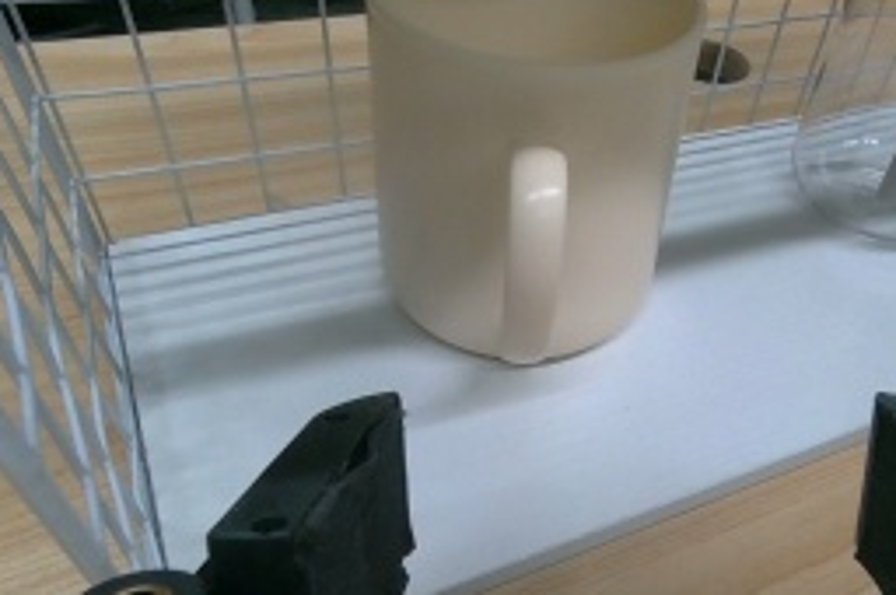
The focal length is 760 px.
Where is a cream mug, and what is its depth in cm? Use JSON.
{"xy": [530, 71], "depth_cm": 15.8}
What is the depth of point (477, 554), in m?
0.18
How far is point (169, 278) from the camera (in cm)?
23.2
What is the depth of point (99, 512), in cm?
13.7
